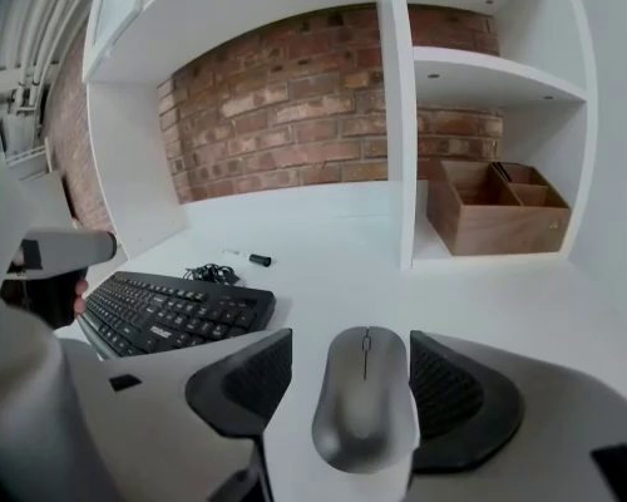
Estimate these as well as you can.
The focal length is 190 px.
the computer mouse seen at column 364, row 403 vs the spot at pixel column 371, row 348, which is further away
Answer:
The more distant is the spot at pixel column 371, row 348.
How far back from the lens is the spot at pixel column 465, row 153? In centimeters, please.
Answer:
Roughly 35.4 cm.
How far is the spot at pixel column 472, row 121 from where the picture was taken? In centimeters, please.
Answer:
30.9 cm or so.
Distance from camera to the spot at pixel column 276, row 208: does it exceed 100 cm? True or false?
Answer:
false
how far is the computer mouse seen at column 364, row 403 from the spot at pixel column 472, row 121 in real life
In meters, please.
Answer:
0.595 m
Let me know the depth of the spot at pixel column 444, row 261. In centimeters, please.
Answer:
Roughly 21.1 cm from the viewpoint.
